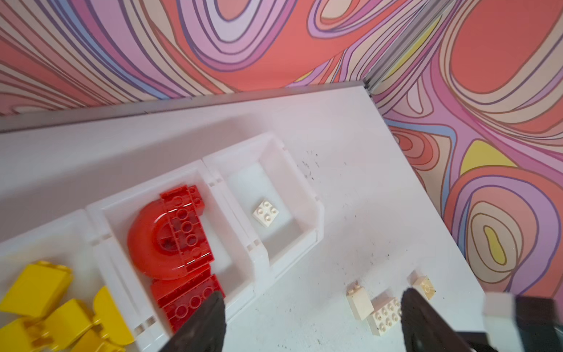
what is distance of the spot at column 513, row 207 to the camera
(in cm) 49.1
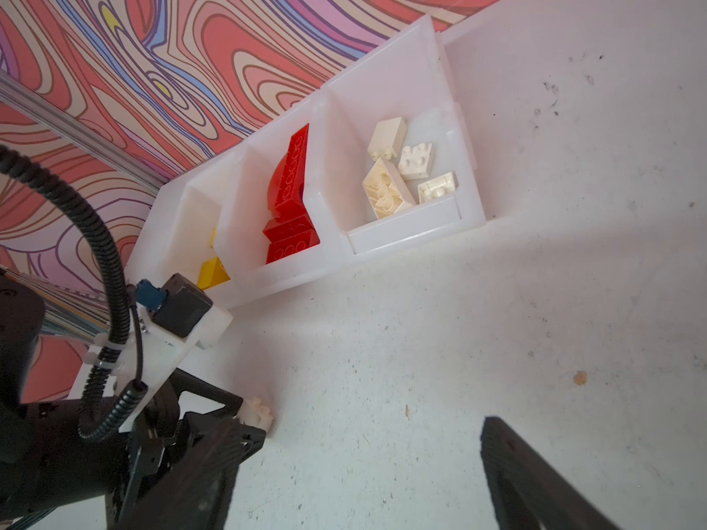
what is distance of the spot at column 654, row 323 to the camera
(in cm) 16.2
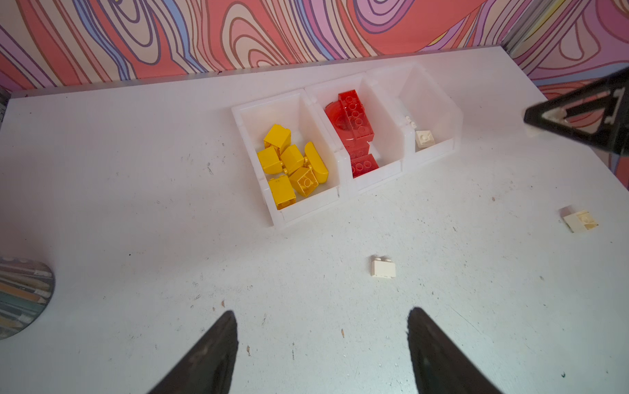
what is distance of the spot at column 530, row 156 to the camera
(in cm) 47.3
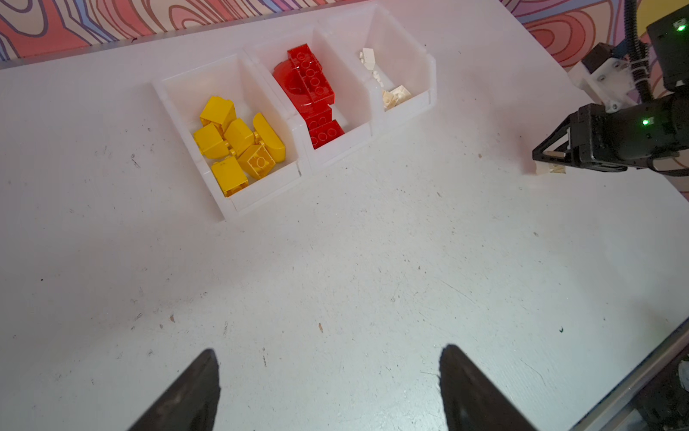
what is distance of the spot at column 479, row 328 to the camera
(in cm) 38.1
